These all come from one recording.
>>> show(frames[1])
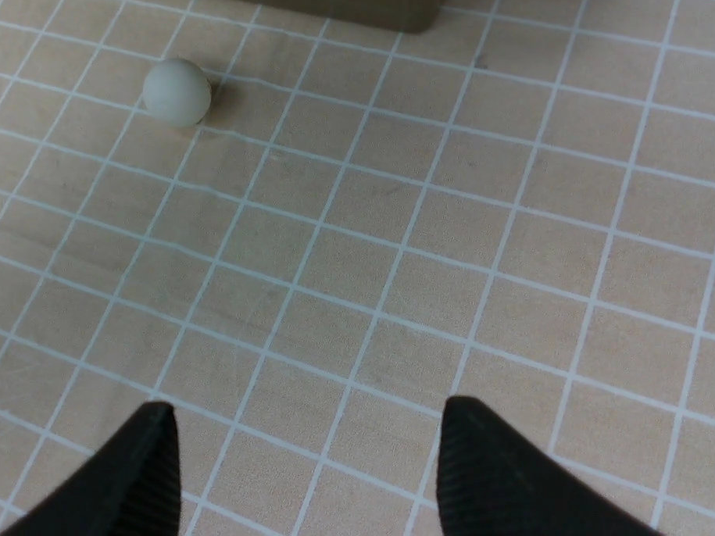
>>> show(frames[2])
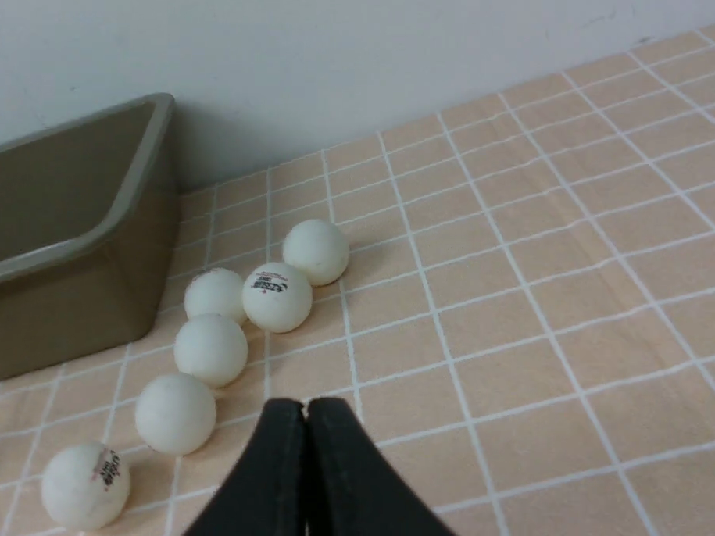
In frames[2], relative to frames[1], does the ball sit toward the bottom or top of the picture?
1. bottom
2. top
1.
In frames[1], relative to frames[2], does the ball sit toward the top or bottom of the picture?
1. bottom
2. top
2.
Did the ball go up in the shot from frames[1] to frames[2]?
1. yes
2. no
2.
